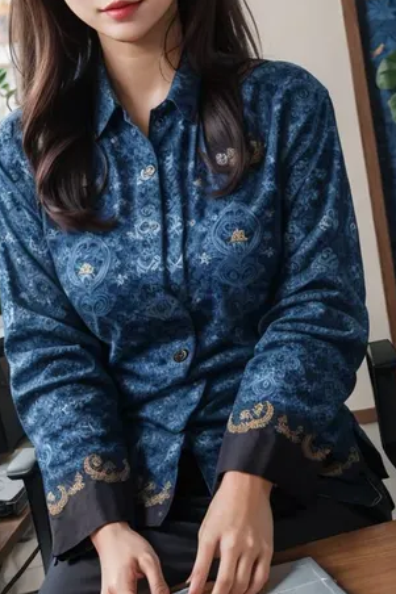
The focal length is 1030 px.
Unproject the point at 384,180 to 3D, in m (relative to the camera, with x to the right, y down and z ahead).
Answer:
(0.65, -0.40, 3.55)

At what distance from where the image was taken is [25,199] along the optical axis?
1.41m

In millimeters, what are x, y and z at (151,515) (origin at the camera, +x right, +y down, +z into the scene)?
(-58, 274, 1309)

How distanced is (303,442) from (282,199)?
323 mm

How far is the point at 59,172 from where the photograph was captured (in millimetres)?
1391

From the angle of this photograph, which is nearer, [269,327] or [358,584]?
[358,584]

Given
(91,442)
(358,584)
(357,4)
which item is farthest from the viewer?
(357,4)

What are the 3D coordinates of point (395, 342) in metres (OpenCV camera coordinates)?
(0.69, 0.16, 3.62)

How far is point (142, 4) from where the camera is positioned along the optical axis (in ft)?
4.20

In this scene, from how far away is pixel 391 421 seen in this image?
153 centimetres

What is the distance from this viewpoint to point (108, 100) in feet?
4.62

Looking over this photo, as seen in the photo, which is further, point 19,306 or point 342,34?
point 342,34

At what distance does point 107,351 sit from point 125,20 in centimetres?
45

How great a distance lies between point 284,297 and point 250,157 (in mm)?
191

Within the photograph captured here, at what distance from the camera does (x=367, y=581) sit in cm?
104

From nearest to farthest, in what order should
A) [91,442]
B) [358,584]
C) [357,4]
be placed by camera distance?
[358,584]
[91,442]
[357,4]

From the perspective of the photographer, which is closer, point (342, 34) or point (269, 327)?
point (269, 327)

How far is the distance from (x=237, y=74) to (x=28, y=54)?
1.00 ft

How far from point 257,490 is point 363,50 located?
8.30ft

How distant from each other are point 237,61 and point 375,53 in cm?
215

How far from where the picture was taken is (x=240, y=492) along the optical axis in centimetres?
119

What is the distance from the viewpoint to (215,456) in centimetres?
134

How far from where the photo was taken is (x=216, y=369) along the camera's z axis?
4.44ft
